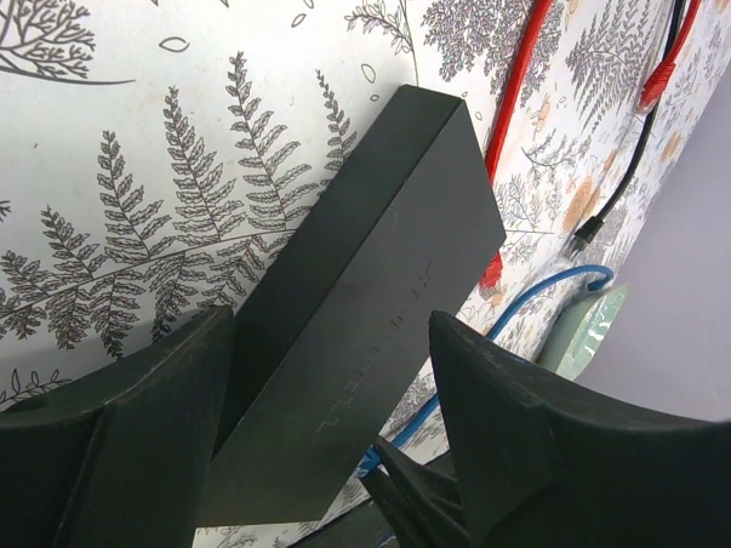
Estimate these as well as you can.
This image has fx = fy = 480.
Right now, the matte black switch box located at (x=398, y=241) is 3.5 cm from the gripper tips.
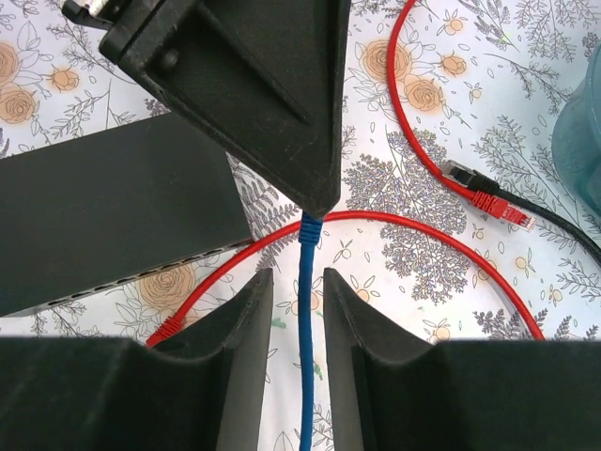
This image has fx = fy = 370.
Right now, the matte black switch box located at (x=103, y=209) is 15.3 cm from the gripper tips.
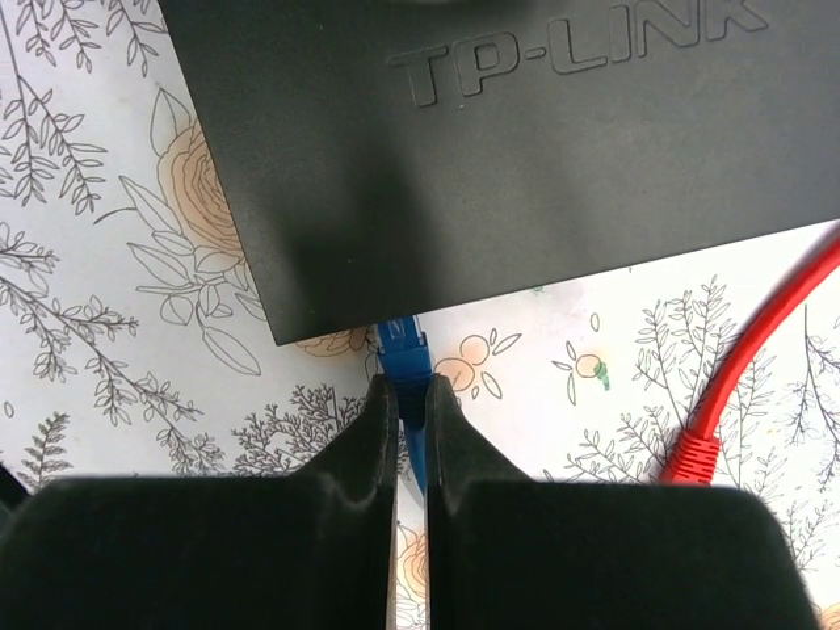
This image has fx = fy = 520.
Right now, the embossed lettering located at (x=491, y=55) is 8.7 cm from the gripper tips.
